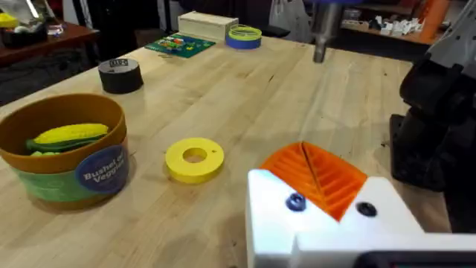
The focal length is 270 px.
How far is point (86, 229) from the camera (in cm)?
31.9
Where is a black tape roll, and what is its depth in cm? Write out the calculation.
Position in the image: (120, 70)
Opposite edges: (102, 81), (140, 71)
Apparent size = sqrt((140 - 102)^2 + (81 - 71)^2) = 39 px
Physical size ≈ 8.1 cm
Depth = focal length * physical size / apparent size = 270 * 8.1 / 39 = 56.1 cm
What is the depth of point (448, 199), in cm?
40.5
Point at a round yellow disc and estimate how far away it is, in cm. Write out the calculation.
Position in the image: (192, 171)
Opposite edges: (166, 160), (222, 160)
Apparent size = 222 - 166 = 56 px
Physical size ≈ 8.3 cm
Depth = focal length * physical size / apparent size = 270 * 8.3 / 56 = 40.0 cm
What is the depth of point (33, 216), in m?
0.331
